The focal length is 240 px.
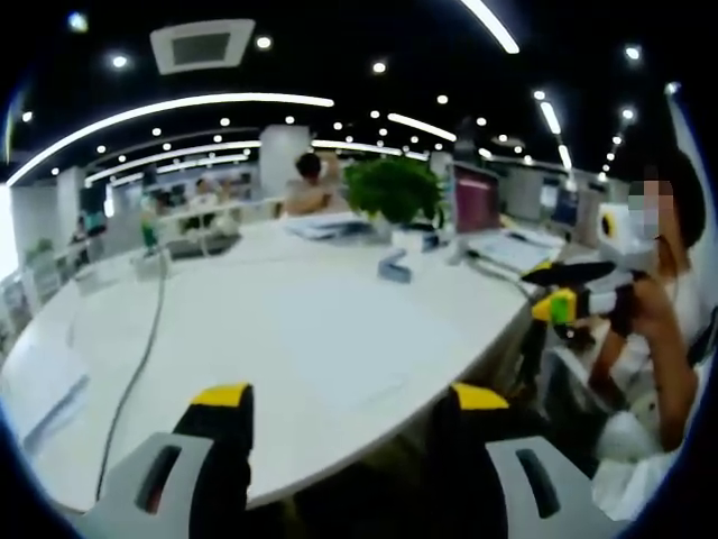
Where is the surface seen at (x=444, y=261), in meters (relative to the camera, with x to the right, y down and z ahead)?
(0.225, -0.044, 0.578)

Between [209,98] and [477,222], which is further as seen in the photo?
[209,98]

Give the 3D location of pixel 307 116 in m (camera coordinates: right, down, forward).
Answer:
(-1.191, -4.016, 4.866)

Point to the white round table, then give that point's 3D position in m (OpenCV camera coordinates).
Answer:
(224, 326), at (-0.191, 0.070, 0.307)

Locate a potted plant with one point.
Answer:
(394,189)

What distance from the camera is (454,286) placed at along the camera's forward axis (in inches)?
17.23

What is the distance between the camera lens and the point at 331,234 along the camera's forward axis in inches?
29.68

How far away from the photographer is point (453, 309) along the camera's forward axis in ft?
1.173

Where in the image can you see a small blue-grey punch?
(394, 266)

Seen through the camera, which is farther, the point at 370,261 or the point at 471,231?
the point at 471,231

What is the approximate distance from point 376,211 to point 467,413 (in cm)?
66.3

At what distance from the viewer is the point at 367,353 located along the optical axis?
0.269 metres

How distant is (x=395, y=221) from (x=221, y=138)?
612.8 centimetres

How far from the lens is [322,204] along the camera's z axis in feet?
5.830

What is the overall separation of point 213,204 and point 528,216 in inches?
266.17

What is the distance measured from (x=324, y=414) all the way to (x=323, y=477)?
0.060 meters

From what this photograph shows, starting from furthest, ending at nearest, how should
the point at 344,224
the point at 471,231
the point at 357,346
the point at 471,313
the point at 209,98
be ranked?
the point at 209,98
the point at 344,224
the point at 471,231
the point at 471,313
the point at 357,346

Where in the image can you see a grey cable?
(144,361)

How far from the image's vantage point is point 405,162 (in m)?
0.649

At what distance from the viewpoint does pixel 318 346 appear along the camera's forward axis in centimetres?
27.8

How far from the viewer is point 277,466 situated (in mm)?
133
